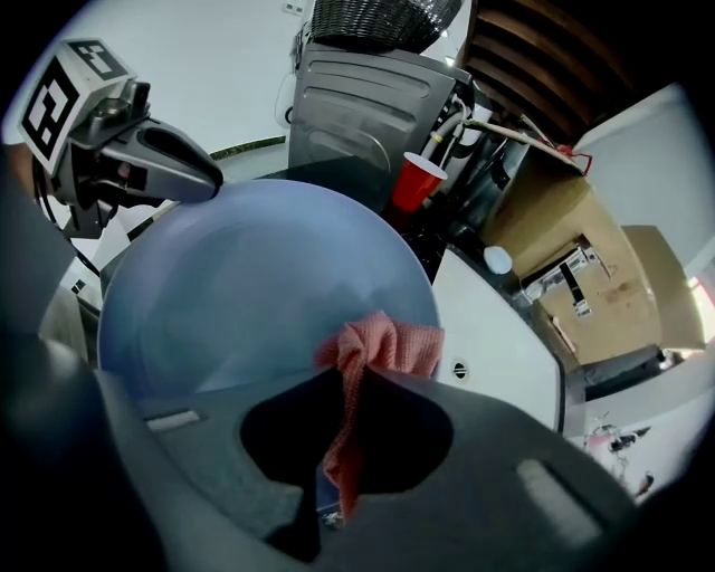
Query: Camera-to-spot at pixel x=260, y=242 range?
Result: Depth: 15.2 cm.
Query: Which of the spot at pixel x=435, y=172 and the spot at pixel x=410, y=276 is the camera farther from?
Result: Farther: the spot at pixel x=435, y=172
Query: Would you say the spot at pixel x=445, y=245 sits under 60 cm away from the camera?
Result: Yes.
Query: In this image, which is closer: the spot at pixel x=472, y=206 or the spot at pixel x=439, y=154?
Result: The spot at pixel x=439, y=154 is nearer the lens.
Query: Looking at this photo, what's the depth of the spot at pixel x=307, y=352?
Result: About 12.4 cm from the camera.
